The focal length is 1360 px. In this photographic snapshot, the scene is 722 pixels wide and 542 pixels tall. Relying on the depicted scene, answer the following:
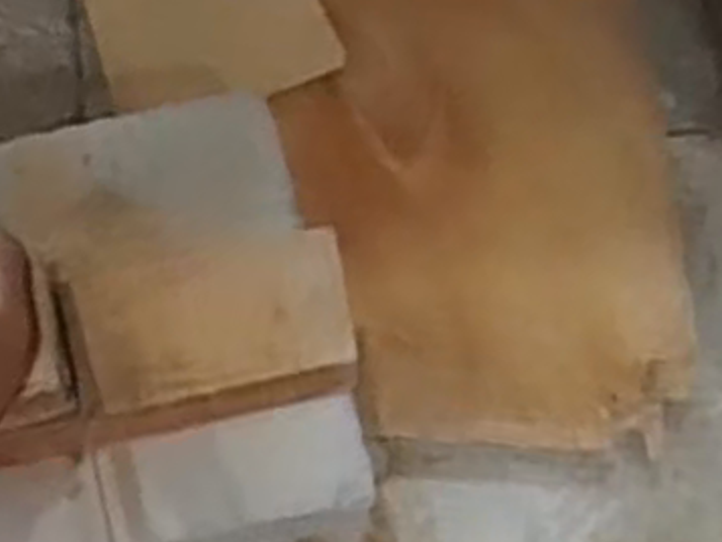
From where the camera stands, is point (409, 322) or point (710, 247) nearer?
point (409, 322)

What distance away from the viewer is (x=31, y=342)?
0.48 m

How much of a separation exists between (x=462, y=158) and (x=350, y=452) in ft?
0.69

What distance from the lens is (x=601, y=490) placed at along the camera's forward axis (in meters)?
0.76

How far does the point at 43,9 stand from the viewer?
0.80 m

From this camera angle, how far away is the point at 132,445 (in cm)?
57.6

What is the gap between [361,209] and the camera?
0.71 m

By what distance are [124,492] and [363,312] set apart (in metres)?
0.17

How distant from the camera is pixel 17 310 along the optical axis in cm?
47.6

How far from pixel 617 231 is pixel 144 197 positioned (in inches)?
10.18

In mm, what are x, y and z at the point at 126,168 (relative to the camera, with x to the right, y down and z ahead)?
(-108, -47, 618)

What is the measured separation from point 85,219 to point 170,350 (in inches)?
3.68

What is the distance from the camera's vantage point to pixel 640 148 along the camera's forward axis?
0.76 m

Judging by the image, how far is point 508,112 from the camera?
29.45 inches

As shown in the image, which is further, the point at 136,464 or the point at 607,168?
the point at 607,168

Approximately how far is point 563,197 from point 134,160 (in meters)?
0.24

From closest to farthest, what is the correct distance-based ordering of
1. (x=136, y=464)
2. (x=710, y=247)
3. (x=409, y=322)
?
(x=136, y=464), (x=409, y=322), (x=710, y=247)

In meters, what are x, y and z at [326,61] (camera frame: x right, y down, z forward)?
(-0.018, -0.110, 0.721)

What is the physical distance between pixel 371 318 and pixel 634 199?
158 mm

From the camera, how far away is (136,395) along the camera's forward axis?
539 mm

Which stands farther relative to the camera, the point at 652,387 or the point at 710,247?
the point at 710,247

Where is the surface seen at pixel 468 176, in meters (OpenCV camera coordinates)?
(0.054, -0.050, 0.732)

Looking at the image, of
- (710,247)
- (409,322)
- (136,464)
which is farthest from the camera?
(710,247)
